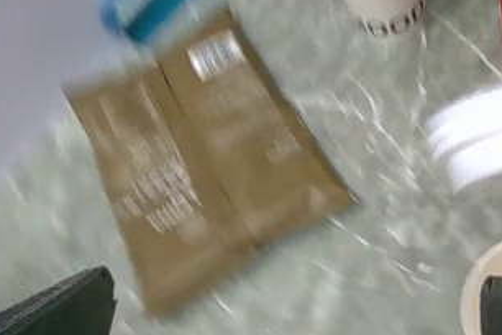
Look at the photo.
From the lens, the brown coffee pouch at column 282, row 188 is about 20.9 inches away.
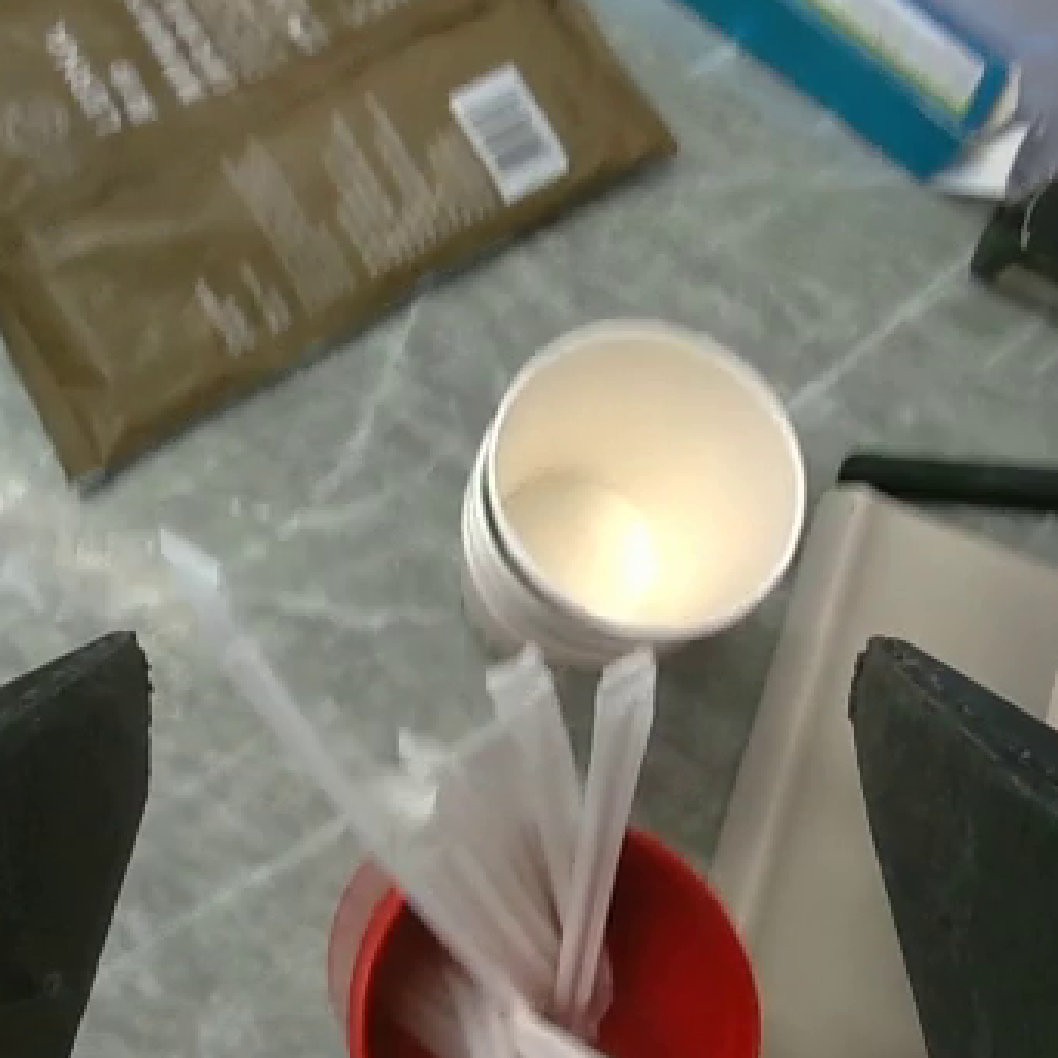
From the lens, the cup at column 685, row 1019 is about 13.4 inches away.
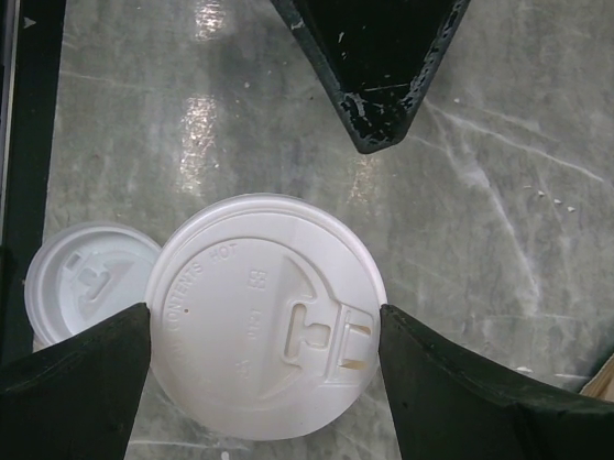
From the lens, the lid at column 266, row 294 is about 5.7 inches away.
